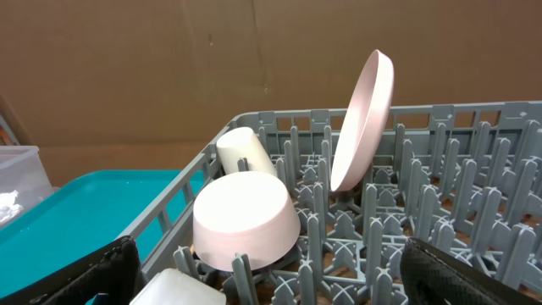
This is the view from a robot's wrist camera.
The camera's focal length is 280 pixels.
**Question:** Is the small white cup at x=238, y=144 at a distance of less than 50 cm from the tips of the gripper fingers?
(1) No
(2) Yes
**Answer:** 2

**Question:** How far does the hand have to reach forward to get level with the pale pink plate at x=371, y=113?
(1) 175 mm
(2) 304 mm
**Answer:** 1

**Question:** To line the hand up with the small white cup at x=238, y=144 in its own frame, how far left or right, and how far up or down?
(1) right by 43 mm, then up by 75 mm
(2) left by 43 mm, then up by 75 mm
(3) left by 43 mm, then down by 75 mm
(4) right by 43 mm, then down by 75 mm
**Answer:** 3

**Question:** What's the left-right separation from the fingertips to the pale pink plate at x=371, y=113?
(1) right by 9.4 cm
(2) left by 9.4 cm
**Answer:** 1

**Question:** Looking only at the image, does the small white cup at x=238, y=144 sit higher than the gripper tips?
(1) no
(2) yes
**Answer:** 2

